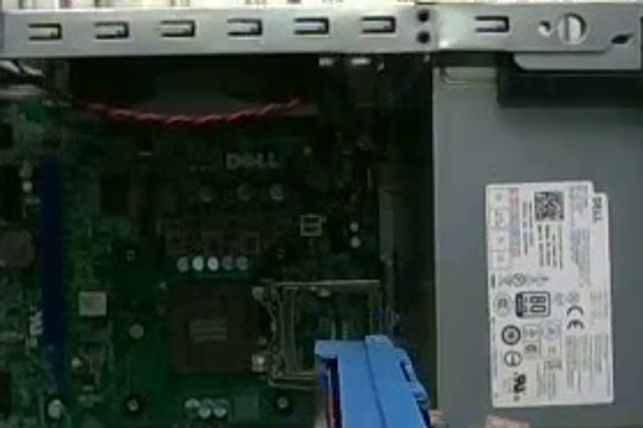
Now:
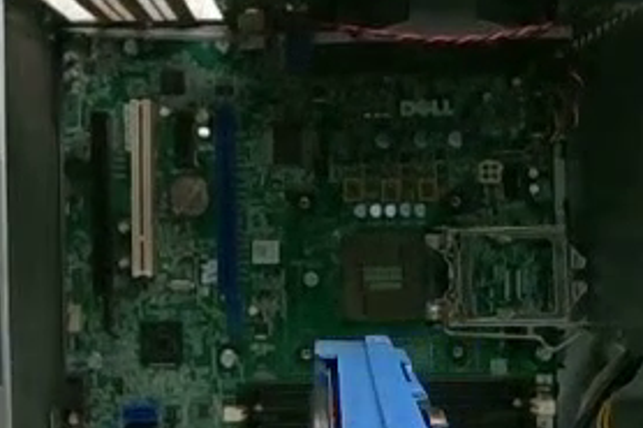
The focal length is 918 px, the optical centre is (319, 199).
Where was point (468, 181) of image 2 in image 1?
[292, 234]
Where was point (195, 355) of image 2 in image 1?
[23, 405]
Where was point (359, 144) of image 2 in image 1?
[184, 197]
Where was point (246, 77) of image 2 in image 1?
[73, 130]
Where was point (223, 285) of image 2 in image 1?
[49, 337]
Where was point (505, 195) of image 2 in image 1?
[330, 247]
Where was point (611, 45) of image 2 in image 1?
[407, 106]
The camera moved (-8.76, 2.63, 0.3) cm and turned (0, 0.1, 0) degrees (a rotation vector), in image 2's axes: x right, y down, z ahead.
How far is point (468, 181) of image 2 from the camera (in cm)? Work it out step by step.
In image 1: (292, 234)
Lens distortion: small
Corrected for the turn = (292, 234) rotated by (0, -0.1, 0) degrees = (290, 234)
Shift in x = 290 - 468 = -178 px
Pixels from centre = 290 - 319 = -29 px
Depth = (focal length * move right - pixels from centre * move ahead) / shift = (918 * (-8.76) - (-29) * 0.3) / (-178) = (-8041.68 - (-8.7)) / (-178) = -8032.98 / (-178) = 45.1 cm
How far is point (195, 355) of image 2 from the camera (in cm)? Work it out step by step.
In image 1: (23, 405)
Lens distortion: small
Corrected for the turn = (23, 405) rotated by (0, -0.1, 0) degrees = (21, 405)
Shift in x = 21 - 195 = -174 px
Pixels from centre = 21 - 319 = -298 px
Depth = (focal length * move right - pixels from centre * move ahead) / shift = (918 * (-8.76) - (-298) * 0.3) / (-174) = (-8041.68 - (-89.4)) / (-174) = -7952.28 / (-174) = 45.7 cm
